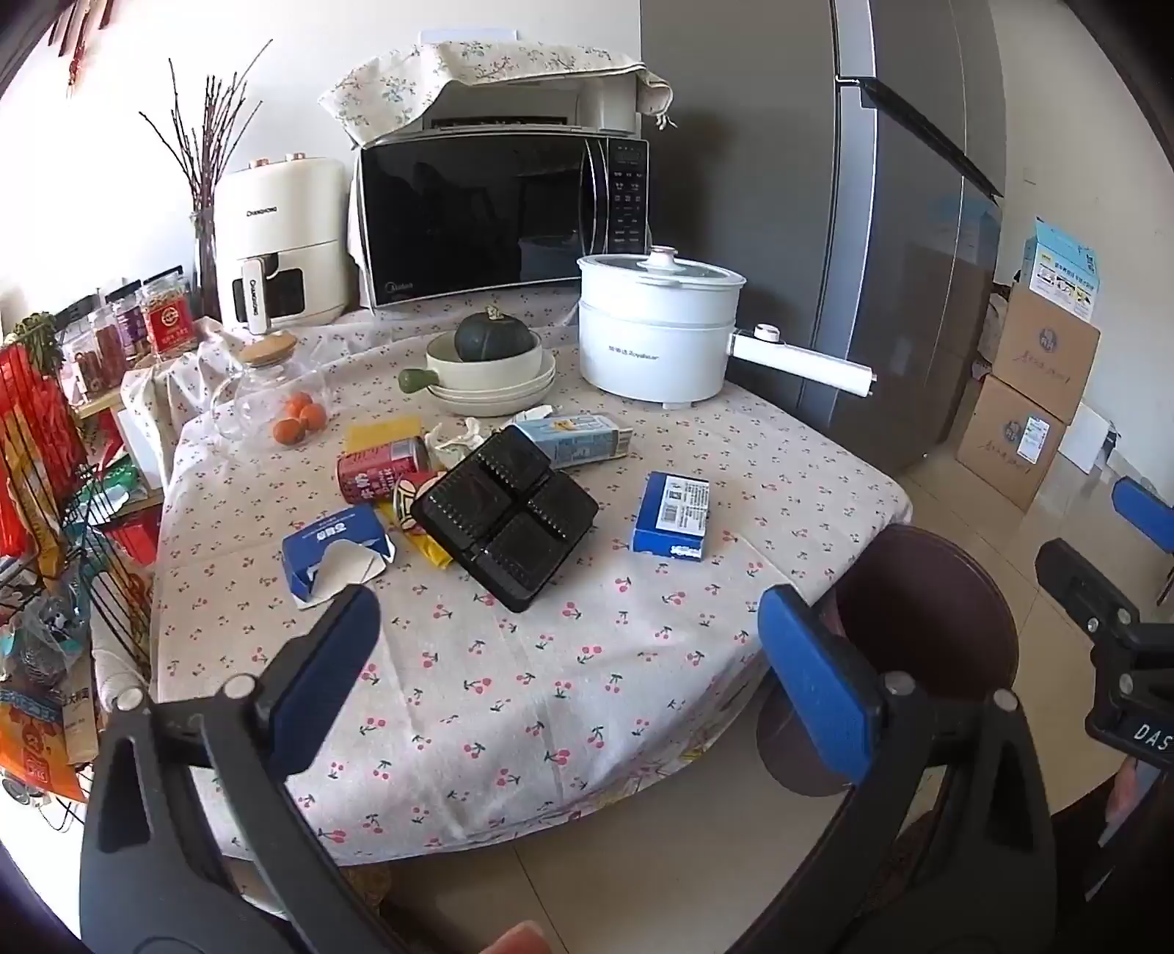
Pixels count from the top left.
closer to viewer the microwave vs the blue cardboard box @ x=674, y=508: blue cardboard box
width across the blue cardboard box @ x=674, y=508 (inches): 2.2
